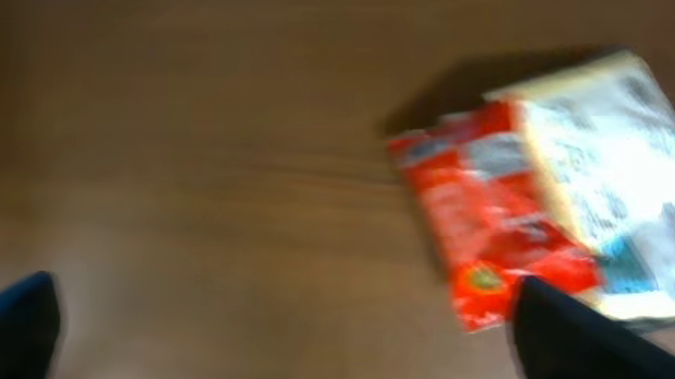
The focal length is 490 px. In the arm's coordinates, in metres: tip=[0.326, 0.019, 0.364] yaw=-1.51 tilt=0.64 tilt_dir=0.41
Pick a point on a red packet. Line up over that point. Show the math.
Red packet: at (460, 160)
Spot straight below the gripper: (384, 223)
Offset right in the picture ≈ 0.063 m
Offset up in the picture ≈ 0.051 m
Picture right, in the arm's axes = (cos(yaw), sin(yaw)) = (cos(-1.51), sin(-1.51)) = (0.061, -0.998)
Picture up, in the arm's axes = (-sin(yaw), cos(yaw)) = (0.998, 0.061)
Move = offset right × picture right + offset up × picture up = 0.063 × (0.061, -0.998) + 0.051 × (0.998, 0.061) = (0.055, -0.060) m
Goal = tip + move = (0.326, 0.019) + (0.055, -0.060) = (0.381, -0.041) m
Distance to move = √(0.055² + (-0.060)²) = 0.081 m
Lined up to begin with (within 0.02 m)? 0.081 ≥ 0.02, so no
